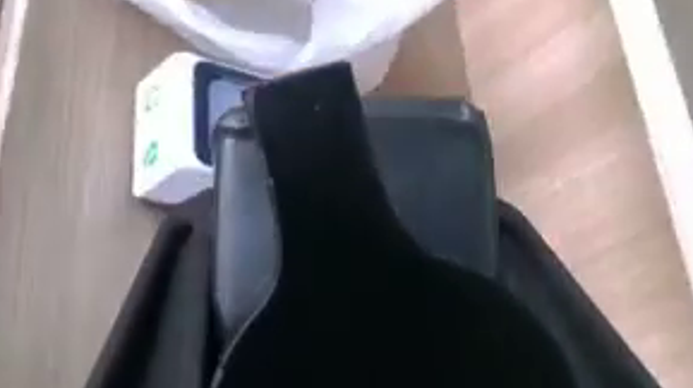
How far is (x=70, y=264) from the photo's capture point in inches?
17.05

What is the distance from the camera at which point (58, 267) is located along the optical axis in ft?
1.402

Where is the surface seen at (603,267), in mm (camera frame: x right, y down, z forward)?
(194, 57, 619)

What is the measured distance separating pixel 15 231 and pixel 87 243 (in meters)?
0.044

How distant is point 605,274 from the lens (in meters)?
0.614

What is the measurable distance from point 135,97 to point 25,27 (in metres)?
0.082

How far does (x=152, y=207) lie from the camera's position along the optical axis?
493 mm

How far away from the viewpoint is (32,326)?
0.400 metres

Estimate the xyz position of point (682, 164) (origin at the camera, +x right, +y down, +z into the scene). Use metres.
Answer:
(0.177, -0.015, 0.440)

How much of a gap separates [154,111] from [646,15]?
303mm

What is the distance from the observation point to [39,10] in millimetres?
503

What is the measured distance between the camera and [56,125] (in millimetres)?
470

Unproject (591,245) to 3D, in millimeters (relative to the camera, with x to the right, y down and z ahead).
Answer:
(191, 42, 640)

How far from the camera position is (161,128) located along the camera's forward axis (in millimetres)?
482

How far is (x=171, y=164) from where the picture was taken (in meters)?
0.473
